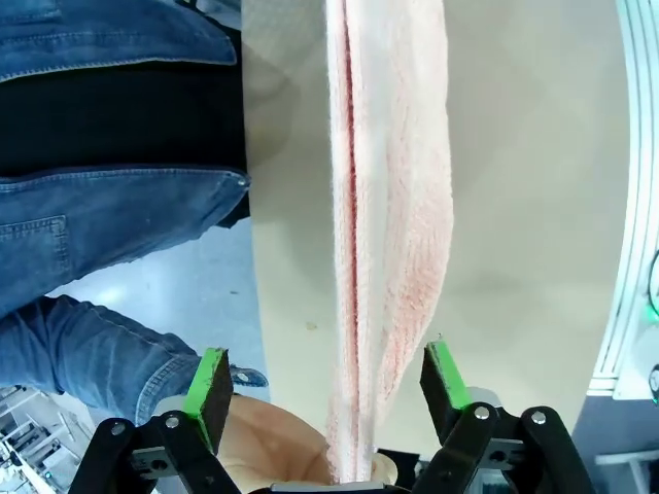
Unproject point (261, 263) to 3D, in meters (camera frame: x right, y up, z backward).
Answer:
(-0.118, -0.020, -0.645)

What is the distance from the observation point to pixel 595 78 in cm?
38.3

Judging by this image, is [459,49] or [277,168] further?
[277,168]

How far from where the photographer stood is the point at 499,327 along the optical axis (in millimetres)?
528

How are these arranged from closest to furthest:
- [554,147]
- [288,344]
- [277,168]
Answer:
[554,147] < [277,168] < [288,344]

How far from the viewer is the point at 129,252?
17.50 inches

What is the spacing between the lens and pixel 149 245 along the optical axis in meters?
0.48

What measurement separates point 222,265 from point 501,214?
151.7cm

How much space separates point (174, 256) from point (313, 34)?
165.0 cm

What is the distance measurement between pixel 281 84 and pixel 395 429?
638mm

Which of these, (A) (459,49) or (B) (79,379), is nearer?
(B) (79,379)

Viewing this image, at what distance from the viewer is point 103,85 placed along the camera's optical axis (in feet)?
1.10

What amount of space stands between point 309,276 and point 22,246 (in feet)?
1.42

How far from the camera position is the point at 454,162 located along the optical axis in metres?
0.49

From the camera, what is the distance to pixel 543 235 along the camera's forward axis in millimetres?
471

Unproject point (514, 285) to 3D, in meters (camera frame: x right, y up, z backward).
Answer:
(0.274, -0.049, -0.504)

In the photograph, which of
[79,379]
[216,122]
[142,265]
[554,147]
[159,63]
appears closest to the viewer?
[79,379]

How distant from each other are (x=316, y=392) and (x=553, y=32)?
0.73 meters

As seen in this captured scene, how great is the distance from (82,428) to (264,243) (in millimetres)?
3862

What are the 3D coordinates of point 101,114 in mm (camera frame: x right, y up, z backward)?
(-252, 153, -341)

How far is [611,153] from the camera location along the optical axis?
40.3 centimetres

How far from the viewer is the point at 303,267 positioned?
61.7 centimetres
